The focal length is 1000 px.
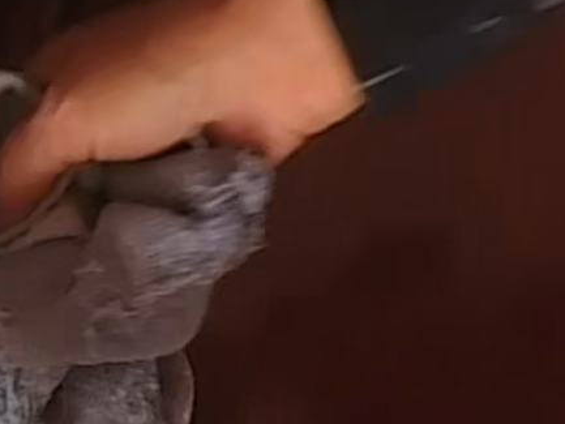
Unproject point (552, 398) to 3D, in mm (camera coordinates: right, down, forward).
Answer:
(194, 134, 714)

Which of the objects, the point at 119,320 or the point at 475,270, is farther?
the point at 475,270

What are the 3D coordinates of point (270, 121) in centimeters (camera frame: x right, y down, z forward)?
(-0.4, -2.8, 31.0)

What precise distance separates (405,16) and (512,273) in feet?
1.69

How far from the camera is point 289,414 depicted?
751 millimetres

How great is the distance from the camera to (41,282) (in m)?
0.30

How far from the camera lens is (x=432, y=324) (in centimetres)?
75.2

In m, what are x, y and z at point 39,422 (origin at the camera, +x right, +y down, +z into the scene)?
(-0.079, 0.068, 0.319)

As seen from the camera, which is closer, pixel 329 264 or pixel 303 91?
pixel 303 91

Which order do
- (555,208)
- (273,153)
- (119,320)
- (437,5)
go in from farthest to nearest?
(555,208) > (273,153) > (119,320) > (437,5)

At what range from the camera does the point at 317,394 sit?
0.75m

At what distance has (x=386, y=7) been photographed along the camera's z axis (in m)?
0.26

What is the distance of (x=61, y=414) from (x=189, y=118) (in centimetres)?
10.7

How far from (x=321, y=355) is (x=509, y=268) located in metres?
0.16

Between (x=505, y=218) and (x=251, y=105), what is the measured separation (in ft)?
1.58

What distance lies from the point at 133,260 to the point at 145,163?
0.04 m

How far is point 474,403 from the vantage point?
729 mm

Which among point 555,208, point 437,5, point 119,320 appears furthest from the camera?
point 555,208

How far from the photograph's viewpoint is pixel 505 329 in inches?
29.10

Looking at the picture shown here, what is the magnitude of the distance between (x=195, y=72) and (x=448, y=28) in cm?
7.7

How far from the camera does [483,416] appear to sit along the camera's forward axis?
0.72 meters

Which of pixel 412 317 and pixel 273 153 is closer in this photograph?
pixel 273 153

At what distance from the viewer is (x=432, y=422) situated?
730mm
